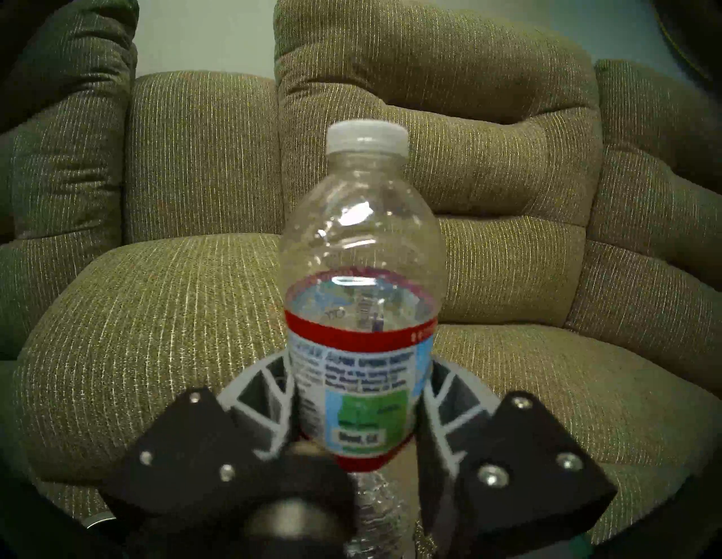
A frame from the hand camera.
- what is distance between the spot at pixel (233, 121) and the red-edged label at (361, 337)
Round it.
- 58 centimetres
- Distance, the spot at pixel (383, 172) to the spot at pixel (564, 158)? Round it.
- 57 centimetres
- Tell me if the red-edged label at (361, 337) is farther away than the spot at pixel (564, 158). (yes/no)
- no
